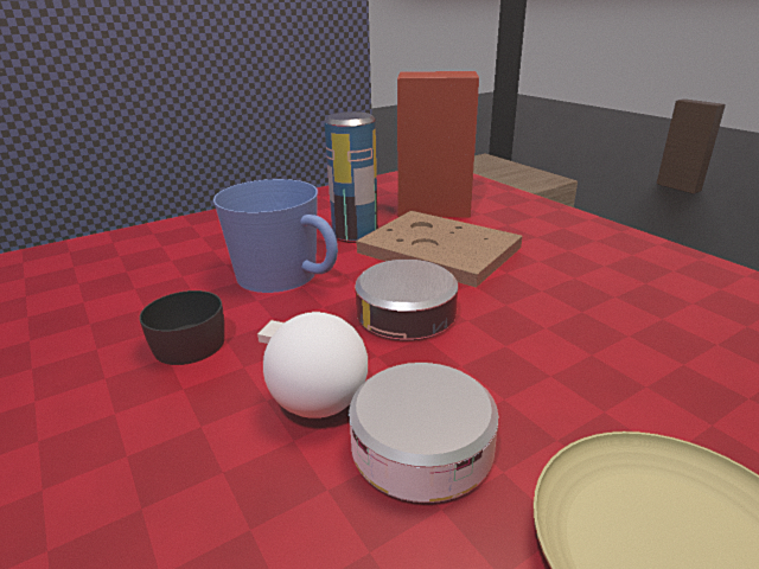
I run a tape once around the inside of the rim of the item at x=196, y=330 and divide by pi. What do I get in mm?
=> approximately 58mm
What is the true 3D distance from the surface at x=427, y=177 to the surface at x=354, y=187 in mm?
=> approximately 116mm
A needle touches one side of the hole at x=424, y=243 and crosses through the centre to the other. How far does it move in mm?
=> approximately 28mm
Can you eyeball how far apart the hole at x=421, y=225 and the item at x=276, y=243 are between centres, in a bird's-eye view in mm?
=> approximately 172mm
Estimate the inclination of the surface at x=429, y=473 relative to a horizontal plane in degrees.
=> approximately 90 deg
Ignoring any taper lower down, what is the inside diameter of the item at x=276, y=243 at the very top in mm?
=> approximately 93mm
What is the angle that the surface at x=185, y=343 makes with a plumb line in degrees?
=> approximately 4 deg
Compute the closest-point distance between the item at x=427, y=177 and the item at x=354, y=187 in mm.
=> approximately 48mm
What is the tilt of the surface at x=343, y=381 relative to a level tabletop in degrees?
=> approximately 78 deg
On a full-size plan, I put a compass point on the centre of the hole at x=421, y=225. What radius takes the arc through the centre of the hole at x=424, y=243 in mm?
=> approximately 49mm
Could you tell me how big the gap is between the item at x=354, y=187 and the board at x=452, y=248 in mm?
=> approximately 5mm
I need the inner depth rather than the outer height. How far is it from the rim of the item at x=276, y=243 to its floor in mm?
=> approximately 79mm
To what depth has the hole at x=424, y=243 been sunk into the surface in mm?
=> approximately 4mm
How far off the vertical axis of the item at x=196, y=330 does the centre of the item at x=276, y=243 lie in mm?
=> approximately 131mm
